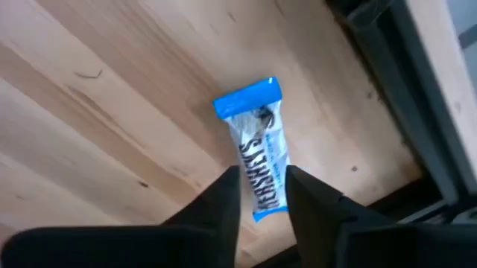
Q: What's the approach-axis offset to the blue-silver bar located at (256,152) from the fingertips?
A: 2.1 centimetres along the approach axis.
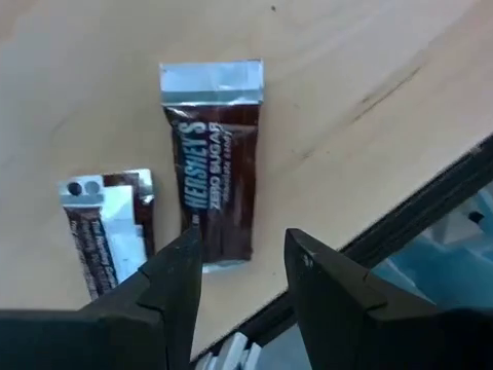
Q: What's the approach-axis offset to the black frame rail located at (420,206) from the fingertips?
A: 3.9 centimetres along the approach axis.
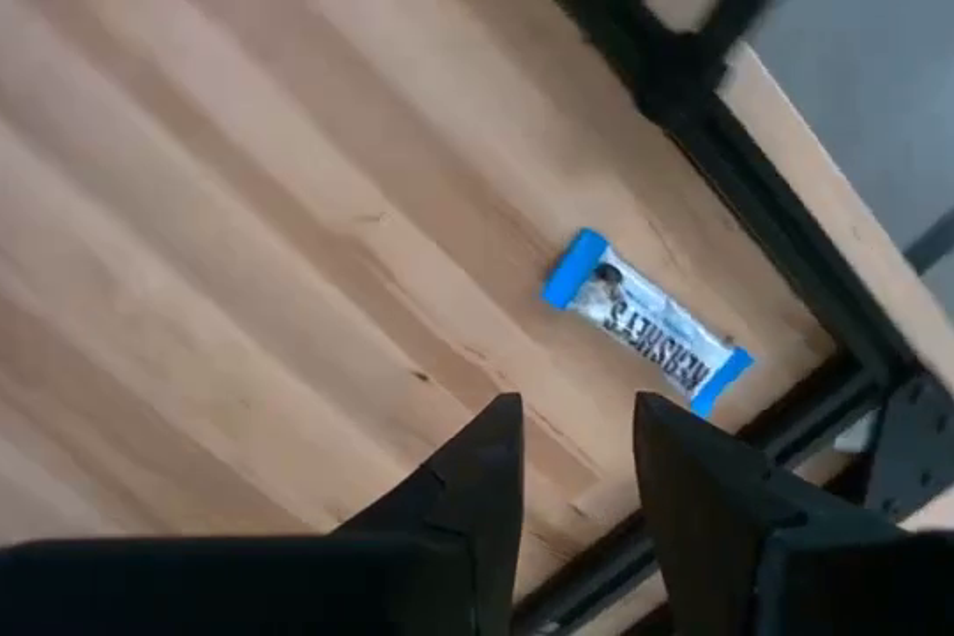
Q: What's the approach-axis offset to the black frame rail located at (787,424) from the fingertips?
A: 12.7 centimetres along the approach axis.
